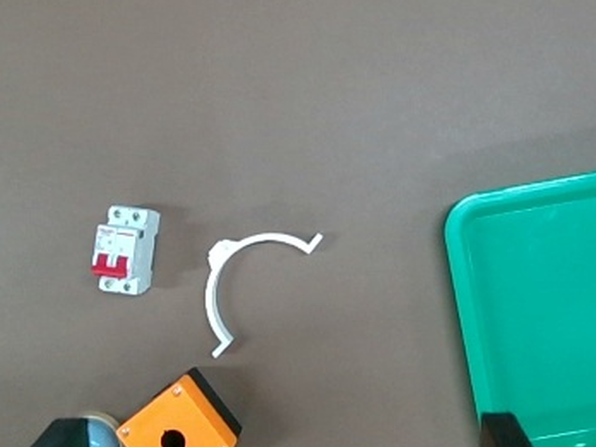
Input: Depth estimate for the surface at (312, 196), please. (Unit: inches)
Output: 25.2 inches.
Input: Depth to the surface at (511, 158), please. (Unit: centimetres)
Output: 62.3 centimetres.
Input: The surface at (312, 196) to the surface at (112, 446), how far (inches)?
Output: 11.7 inches.
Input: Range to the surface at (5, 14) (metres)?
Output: 0.662 metres.
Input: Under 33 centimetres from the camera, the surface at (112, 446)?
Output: Nope.
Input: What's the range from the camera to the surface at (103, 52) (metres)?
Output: 0.655 metres.
